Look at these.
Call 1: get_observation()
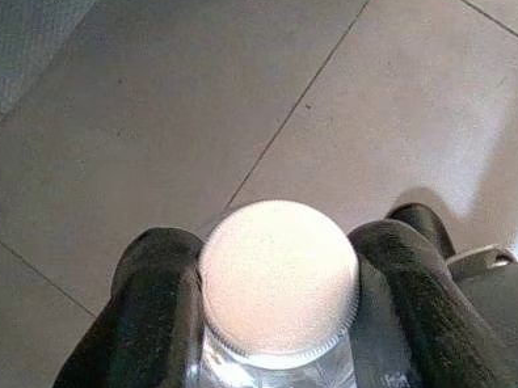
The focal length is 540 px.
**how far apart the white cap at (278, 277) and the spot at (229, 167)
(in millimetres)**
597 mm

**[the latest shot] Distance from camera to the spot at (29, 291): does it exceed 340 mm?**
yes

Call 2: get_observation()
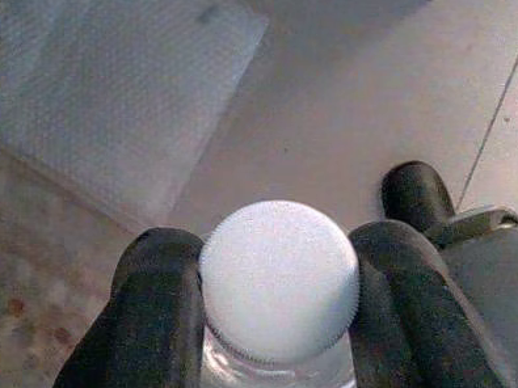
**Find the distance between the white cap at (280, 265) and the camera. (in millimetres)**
88 mm

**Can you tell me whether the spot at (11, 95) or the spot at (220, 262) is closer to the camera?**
the spot at (220, 262)

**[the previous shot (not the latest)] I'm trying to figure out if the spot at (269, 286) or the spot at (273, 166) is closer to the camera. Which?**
the spot at (269, 286)

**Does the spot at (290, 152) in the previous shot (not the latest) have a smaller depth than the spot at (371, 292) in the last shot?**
no

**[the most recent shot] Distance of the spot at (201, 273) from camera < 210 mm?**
yes

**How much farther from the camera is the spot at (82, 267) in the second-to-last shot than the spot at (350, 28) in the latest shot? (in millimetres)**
143 mm

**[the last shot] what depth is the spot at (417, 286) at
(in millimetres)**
74 mm

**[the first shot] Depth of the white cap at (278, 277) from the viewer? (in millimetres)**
90 mm

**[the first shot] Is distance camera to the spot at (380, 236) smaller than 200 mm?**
yes

